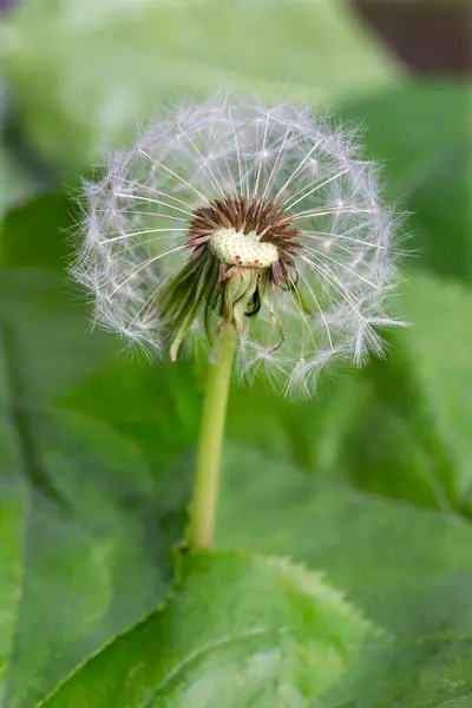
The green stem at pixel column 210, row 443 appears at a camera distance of 20 cm.
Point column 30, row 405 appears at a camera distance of 23 cm.
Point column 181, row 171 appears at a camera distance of 21 cm.
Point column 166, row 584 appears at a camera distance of 21 cm.
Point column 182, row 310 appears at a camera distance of 18 cm.
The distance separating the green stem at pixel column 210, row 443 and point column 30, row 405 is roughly 5 cm.
